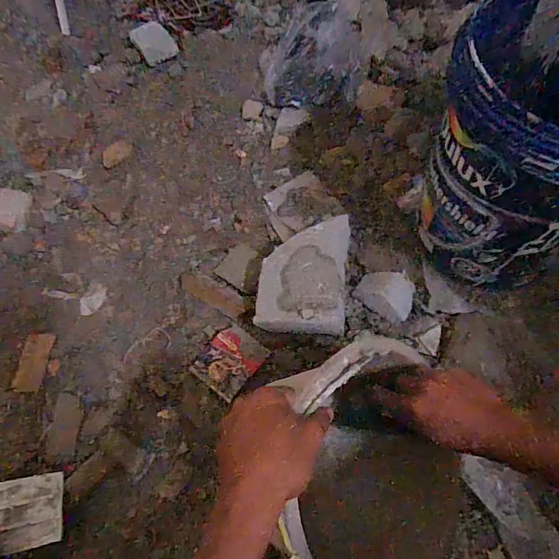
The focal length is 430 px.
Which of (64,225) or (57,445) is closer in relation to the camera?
(57,445)

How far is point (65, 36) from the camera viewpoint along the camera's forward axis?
1077mm

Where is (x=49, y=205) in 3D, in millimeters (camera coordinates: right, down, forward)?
(-476, -153, 885)

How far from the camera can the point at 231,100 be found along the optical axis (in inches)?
38.41

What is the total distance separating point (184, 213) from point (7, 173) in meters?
0.415

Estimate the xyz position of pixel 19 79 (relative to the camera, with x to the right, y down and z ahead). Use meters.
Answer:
(-0.629, -0.483, 1.034)

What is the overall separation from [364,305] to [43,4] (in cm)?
115.7

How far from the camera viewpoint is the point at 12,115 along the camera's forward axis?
3.288ft

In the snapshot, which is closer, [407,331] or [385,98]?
[407,331]

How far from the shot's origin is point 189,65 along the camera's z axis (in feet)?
3.332

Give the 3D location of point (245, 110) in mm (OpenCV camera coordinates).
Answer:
(-76, -379, 962)

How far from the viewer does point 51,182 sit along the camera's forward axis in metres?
0.911

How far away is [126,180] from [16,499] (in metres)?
0.595

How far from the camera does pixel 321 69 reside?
36.57 inches

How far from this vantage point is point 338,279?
0.697 metres

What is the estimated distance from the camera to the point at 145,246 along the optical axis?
2.695 feet

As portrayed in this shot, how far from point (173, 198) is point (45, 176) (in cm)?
30.0

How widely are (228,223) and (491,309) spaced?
0.493 m

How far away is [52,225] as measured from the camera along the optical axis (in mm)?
861

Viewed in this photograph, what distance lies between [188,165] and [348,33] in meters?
0.460

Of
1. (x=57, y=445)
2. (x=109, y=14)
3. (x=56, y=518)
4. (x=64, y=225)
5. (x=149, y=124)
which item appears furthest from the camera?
(x=109, y=14)

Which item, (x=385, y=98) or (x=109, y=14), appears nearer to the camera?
(x=385, y=98)

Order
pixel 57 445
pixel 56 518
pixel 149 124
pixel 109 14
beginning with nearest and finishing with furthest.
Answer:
pixel 56 518, pixel 57 445, pixel 149 124, pixel 109 14
